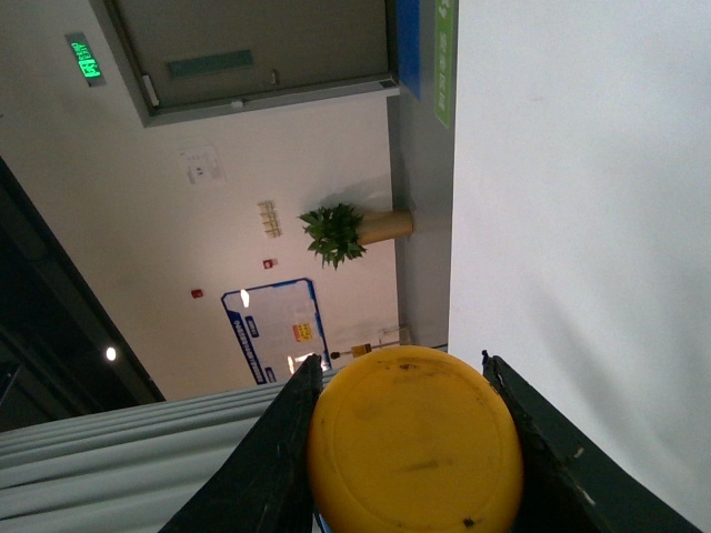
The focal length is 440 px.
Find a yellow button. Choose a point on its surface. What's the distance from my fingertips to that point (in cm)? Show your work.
Where the fingertips would meet: at (390, 370), depth ≈ 10.0 cm
Yellow button: at (416, 450), depth ≈ 7.1 cm
Ahead = object depth - fingertip depth = 7.1 - 10.0 = -2.9 cm
Right of the fingertips ≈ 0.2 cm
Down from the fingertips ≈ 0.6 cm
Total distance = √(ahead² + right² + down²) = √((-2.9)² + 0.2² + 0.6²) = 3.0 cm
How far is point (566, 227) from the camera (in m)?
0.250
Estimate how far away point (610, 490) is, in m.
0.063
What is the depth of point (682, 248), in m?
0.172
